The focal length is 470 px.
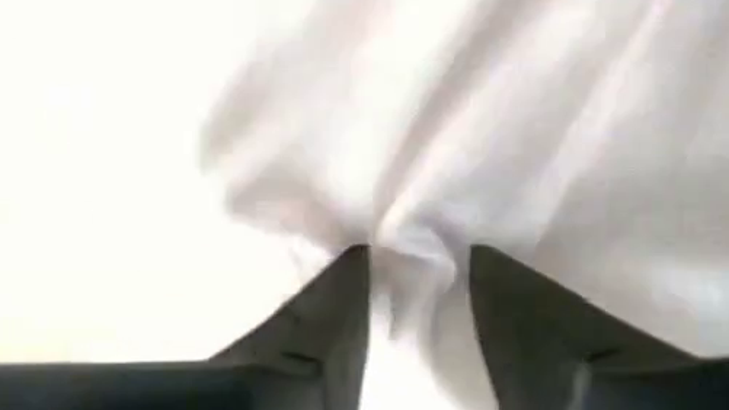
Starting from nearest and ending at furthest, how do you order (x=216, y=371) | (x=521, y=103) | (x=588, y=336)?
1. (x=216, y=371)
2. (x=588, y=336)
3. (x=521, y=103)

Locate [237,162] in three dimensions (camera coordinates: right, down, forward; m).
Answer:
(-0.030, -0.010, 0.114)

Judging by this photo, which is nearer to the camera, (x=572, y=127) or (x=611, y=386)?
(x=611, y=386)

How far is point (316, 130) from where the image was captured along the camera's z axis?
0.108m

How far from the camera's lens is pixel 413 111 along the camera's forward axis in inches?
4.02

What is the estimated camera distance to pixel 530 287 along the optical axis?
8.1 centimetres

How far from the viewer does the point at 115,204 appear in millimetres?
123

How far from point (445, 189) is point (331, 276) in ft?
0.115

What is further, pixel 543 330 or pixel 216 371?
pixel 543 330

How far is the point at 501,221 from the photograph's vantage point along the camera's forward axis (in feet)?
0.356

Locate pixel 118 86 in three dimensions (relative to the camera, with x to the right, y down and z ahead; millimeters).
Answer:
(-59, -29, 114)

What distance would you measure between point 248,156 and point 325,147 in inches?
0.75

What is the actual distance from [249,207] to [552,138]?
0.241 feet

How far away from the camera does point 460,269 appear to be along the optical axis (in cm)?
11.2

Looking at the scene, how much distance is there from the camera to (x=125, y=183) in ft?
0.398

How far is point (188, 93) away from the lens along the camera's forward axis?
0.364ft

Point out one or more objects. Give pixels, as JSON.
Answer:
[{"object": "white garment", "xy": [518, 111]}]

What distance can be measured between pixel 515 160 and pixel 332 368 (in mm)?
62
